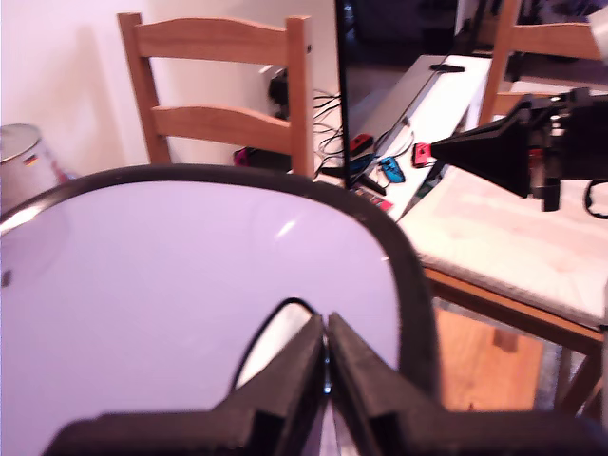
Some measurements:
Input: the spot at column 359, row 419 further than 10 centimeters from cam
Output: no
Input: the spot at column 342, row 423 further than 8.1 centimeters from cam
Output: yes
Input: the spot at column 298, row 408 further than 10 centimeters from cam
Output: no
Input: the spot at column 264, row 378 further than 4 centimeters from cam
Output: yes
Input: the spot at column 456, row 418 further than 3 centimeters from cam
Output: yes
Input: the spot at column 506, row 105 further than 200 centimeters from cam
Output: no
